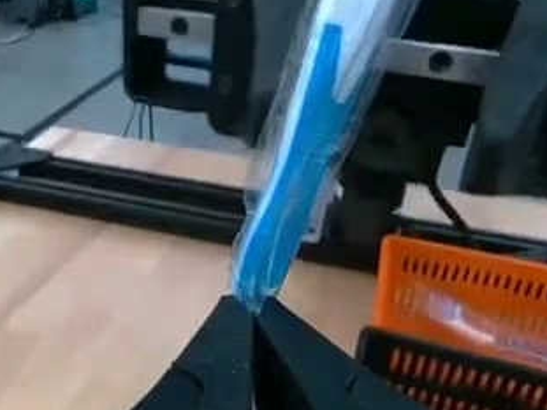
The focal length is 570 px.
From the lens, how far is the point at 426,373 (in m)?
0.338

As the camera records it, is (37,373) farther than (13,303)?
No

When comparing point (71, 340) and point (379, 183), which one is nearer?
point (71, 340)

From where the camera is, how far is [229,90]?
0.169m

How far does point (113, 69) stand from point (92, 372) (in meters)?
3.453

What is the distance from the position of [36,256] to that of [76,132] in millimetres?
246

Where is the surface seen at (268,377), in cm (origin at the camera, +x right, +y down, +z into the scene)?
(-0.1, 2.7, 8.8)

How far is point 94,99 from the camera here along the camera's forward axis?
307.9 centimetres

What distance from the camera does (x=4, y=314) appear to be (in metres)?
0.389

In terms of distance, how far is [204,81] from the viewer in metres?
0.195

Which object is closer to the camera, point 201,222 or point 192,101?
point 192,101

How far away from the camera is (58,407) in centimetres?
32.8

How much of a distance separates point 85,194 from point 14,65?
342.1cm

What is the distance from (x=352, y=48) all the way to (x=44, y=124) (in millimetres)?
2921

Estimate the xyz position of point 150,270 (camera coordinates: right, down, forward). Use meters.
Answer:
(-0.101, 0.053, 0.454)

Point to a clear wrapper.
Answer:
(322, 104)

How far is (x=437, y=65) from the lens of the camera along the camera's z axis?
16.8cm

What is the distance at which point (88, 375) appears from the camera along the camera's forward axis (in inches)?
13.87
